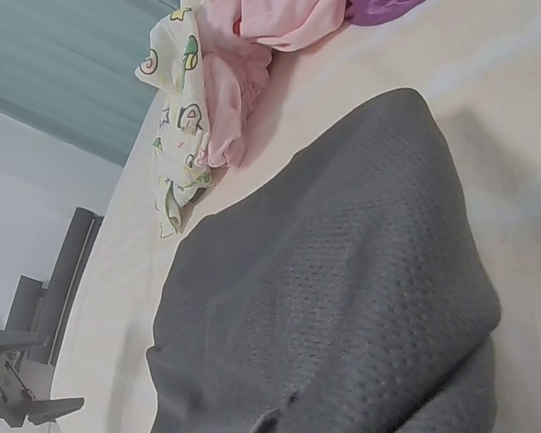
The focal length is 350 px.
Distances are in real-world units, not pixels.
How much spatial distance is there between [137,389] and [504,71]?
1.299 feet

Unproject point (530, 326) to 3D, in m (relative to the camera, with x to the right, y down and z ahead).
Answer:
(0.075, 0.032, 0.082)

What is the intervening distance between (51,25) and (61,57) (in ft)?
0.80

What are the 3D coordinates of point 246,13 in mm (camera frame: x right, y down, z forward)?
(-23, -170, 269)

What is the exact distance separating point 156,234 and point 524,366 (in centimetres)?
46.1

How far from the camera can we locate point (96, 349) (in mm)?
579

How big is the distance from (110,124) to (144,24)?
97.7 cm

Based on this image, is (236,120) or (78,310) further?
(78,310)

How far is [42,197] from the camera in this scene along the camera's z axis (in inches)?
96.87

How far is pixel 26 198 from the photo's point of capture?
94.45 inches

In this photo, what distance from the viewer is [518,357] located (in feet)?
0.27

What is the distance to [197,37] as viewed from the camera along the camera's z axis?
0.28 m

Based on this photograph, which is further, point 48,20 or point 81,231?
point 81,231

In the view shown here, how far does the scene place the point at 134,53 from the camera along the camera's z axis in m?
1.82

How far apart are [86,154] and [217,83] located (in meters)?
2.82

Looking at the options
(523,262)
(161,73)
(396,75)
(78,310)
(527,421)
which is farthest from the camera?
(78,310)

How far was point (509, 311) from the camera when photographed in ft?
0.29

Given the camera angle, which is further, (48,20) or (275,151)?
(48,20)

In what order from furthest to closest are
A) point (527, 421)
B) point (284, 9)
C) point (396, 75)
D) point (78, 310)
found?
point (78, 310)
point (284, 9)
point (396, 75)
point (527, 421)

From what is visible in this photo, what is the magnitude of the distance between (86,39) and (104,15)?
0.23m

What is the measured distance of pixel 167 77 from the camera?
1.005 feet

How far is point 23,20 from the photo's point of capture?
1.60 meters

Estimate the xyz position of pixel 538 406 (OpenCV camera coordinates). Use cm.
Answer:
(7.2, 5.2, 7.0)
